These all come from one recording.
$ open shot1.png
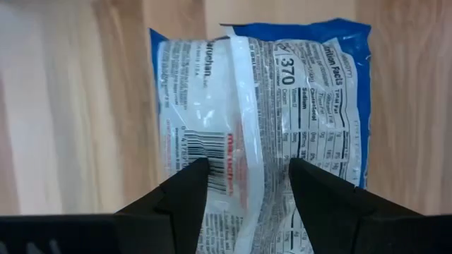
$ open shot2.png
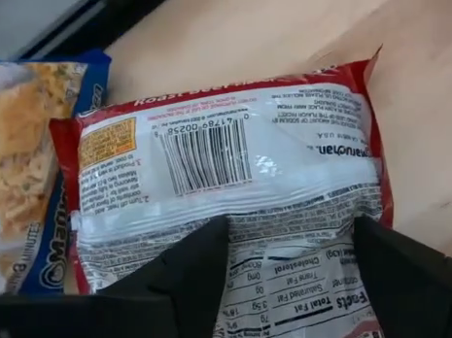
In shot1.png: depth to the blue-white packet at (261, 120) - 103 mm
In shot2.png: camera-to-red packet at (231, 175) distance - 108 mm
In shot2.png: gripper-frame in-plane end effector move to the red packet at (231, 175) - left: 21 mm / up: 19 mm
